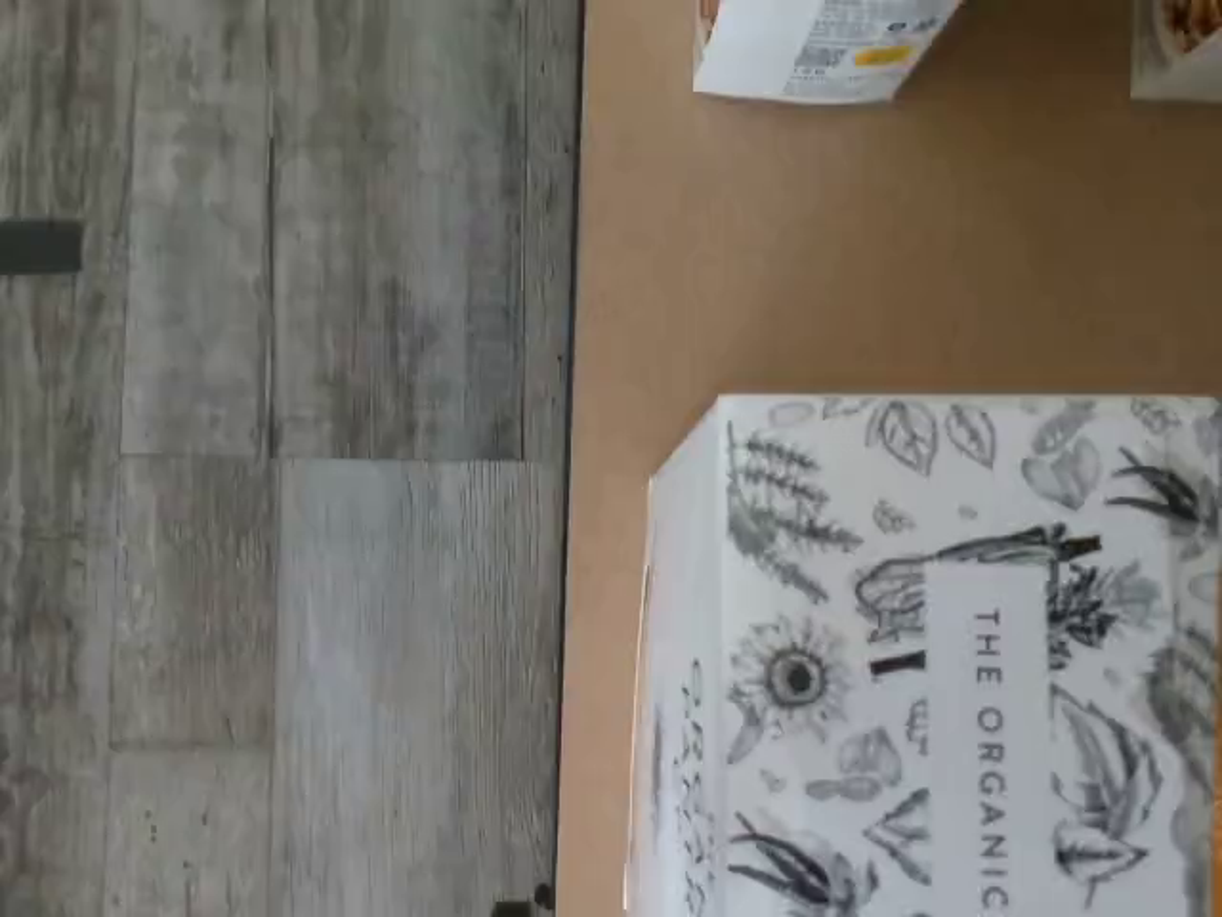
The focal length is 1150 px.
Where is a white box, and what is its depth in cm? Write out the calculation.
Pixel: (816, 52)
Opposite edges: (695, 51), (925, 51)
Span in pixels = 925 - 695 = 230 px
Real span ~ 5.9 cm
Depth = focal length * real span / span in pixels = 1150 * 5.9 / 230 = 29.5 cm
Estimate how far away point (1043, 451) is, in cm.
14.3
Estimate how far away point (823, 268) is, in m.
0.332
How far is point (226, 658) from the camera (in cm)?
38.9
